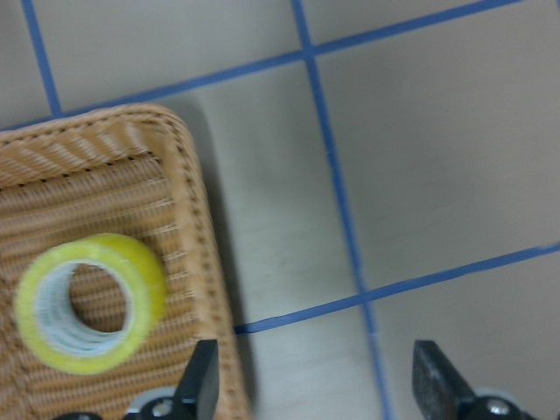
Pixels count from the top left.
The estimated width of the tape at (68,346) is 4.9 in.
